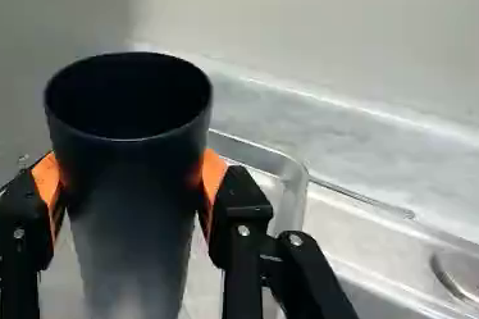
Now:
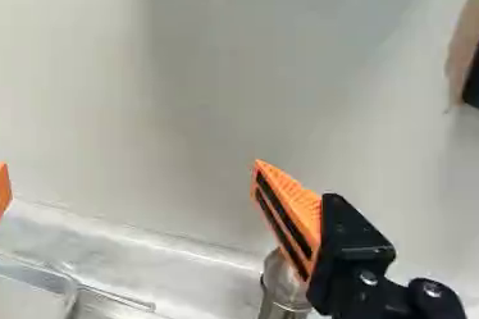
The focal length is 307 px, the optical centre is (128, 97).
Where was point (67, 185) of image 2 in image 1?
[301, 37]
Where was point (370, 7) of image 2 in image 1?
out of view
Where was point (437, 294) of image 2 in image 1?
on the gripper
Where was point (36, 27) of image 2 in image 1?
out of view
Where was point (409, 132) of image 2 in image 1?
out of view
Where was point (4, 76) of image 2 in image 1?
out of view
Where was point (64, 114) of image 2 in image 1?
out of view
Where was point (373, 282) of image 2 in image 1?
on the gripper
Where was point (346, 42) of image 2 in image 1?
out of view
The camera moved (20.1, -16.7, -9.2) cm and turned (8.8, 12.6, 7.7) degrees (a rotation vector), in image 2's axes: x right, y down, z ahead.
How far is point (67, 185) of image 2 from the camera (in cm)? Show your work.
Same point in image 1: (301, 37)
Lens distortion: small
Without the rotation = (301, 37) rotated by (-8.8, -12.6, -7.7) degrees = (213, 72)
Shift in x = 213 - 67 = 146 px
Pixels from centre = 213 - 128 = 85 px
Depth = (focal length * move right - pixels from centre * move ahead) / shift = (307 * 20.1 - 85 * (-9.2)) / 146 = (6170.7 - (-782)) / 146 = 6952.7 / 146 = 47.6 cm
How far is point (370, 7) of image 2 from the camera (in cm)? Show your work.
Same point in image 1: out of view, so can't triangulate
Estimated depth ~ 29.6 cm
